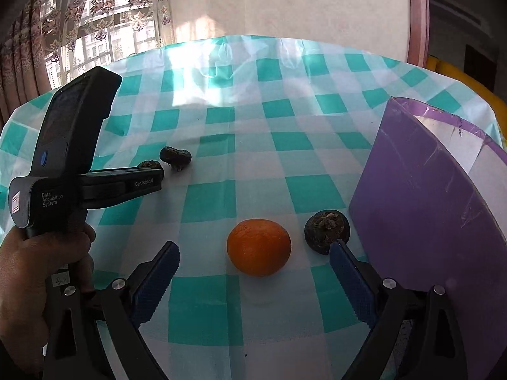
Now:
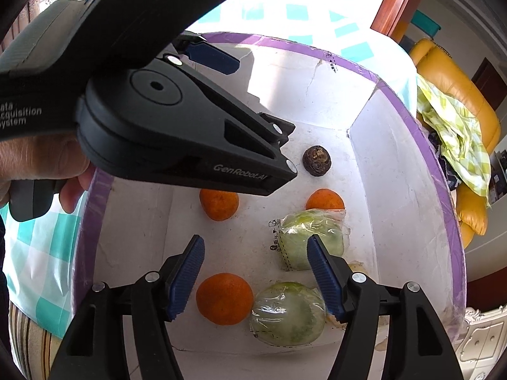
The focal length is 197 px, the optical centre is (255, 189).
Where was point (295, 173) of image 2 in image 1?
moved
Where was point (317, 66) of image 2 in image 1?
[452, 133]
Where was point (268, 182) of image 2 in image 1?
moved
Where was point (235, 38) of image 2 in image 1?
[412, 107]
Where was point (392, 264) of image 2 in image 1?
out of view
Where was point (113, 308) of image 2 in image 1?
on the gripper
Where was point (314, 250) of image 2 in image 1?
on the gripper
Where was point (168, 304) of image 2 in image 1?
on the gripper
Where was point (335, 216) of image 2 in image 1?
out of view
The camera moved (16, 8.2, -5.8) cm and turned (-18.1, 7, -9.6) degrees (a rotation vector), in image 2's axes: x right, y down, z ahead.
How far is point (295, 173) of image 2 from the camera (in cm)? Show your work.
Match in image 1: it moved, so can't triangulate
Depth: about 8.6 cm
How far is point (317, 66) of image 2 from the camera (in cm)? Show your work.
Match in image 1: (452, 133)
Lens distortion: too large to triangulate
Depth: about 20.5 cm
